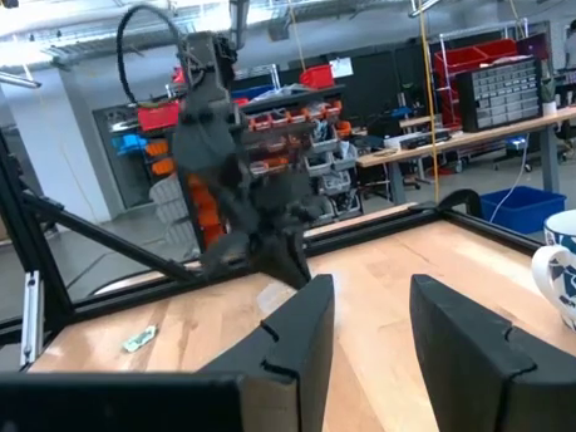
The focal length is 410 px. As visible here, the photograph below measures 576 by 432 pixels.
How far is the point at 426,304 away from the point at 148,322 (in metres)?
0.635

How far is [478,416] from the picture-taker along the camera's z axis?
0.212 feet

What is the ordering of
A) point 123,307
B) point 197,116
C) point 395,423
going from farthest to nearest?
point 123,307, point 197,116, point 395,423

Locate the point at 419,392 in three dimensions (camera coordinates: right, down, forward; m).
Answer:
(0.118, 0.158, 0.350)

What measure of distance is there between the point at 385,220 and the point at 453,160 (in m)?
3.344

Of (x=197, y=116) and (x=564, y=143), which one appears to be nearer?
(x=197, y=116)

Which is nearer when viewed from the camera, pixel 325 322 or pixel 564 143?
pixel 325 322

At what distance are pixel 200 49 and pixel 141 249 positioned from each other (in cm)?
35.0

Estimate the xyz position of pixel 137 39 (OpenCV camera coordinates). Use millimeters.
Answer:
(-1676, -1980, 4768)

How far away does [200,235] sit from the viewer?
8.173ft

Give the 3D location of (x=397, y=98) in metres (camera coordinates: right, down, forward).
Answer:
(1.112, -1.191, 4.047)

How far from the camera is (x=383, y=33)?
477.8 cm

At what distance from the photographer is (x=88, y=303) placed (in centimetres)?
76.0

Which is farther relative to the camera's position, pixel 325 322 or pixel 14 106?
pixel 14 106

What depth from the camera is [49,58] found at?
15.819ft

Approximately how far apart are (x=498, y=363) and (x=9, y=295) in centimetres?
400.3

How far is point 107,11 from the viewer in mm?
4171

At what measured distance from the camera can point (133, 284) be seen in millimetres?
788

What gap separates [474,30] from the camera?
438.6 cm

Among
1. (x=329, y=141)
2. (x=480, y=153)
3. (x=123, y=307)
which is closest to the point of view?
(x=123, y=307)

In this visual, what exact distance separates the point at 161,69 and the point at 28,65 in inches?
56.80

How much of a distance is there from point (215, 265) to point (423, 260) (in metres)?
0.341

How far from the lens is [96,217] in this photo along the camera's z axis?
17.384 feet
